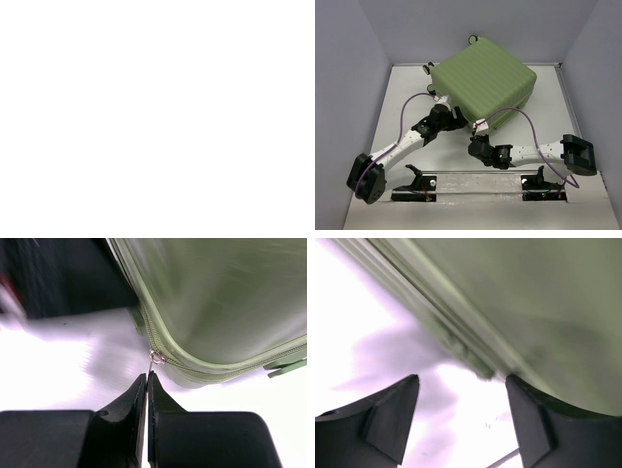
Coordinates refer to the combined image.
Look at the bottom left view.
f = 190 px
spatial distance the surface at (293, 389) to the surface at (15, 328) = 403 mm
the surface at (134, 398)/the surface at (142, 364) closer to camera = the surface at (134, 398)
3D distance between the surface at (45, 332) and the surface at (214, 404) = 262 mm
range to the surface at (214, 404) = 244 mm
